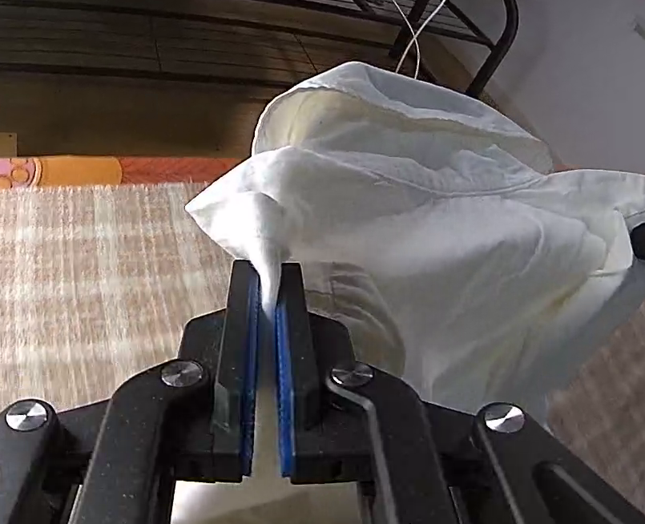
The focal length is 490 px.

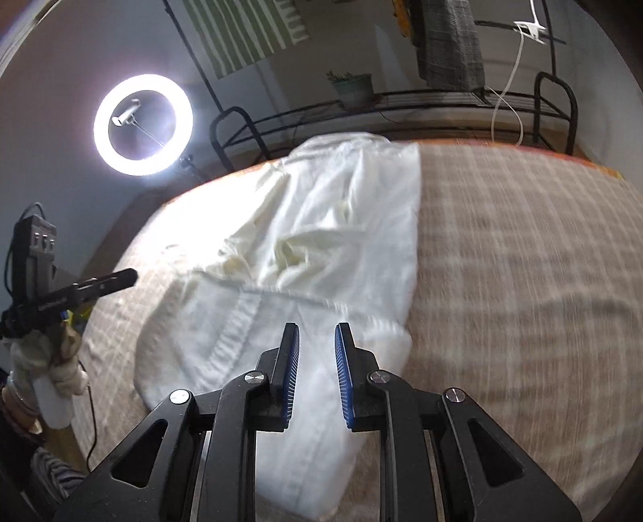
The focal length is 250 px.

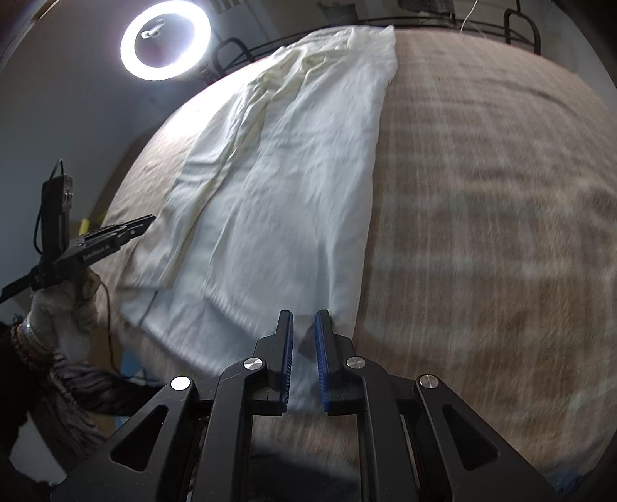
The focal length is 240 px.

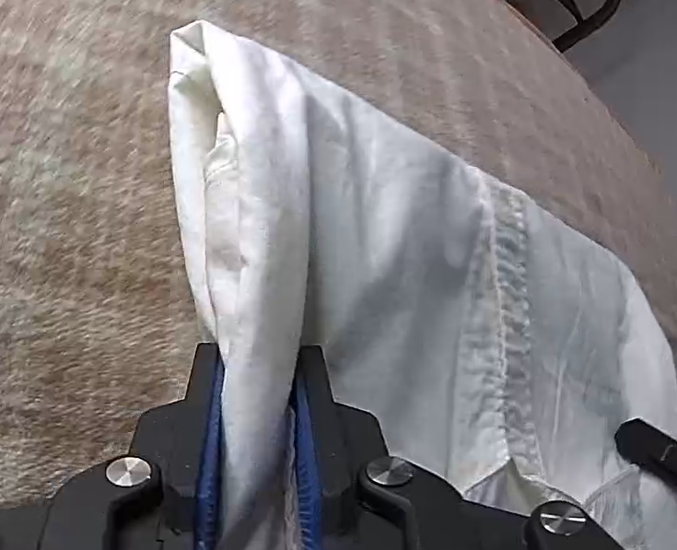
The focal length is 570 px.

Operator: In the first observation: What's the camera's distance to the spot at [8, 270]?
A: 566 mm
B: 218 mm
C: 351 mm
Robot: B
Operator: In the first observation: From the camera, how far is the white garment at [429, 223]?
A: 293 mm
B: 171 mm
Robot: B
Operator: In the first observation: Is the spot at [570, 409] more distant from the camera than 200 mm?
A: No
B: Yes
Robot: B
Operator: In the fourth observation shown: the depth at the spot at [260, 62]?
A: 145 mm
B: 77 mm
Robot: A
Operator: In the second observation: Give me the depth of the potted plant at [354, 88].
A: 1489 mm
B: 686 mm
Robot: B
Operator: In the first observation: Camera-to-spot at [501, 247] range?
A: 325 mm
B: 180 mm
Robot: B
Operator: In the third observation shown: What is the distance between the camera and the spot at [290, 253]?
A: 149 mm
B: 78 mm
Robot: A
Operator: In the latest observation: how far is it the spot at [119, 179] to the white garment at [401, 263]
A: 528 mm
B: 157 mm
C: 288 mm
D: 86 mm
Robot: D
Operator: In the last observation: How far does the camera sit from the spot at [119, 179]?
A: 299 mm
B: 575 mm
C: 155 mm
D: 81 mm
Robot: C
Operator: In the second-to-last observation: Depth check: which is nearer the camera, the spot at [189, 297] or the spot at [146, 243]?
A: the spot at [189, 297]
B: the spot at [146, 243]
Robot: A
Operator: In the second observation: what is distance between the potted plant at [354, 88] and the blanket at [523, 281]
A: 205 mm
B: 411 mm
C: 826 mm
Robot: C
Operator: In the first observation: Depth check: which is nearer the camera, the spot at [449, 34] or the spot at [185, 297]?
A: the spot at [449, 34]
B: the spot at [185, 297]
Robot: B
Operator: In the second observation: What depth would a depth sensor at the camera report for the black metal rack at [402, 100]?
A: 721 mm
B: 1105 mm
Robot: A
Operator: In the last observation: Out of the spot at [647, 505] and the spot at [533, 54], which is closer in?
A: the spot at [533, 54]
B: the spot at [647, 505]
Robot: B
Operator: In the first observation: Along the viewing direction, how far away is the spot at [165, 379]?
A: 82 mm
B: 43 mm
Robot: A
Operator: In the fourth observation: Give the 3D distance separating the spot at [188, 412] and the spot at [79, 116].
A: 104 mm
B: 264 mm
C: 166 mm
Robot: A
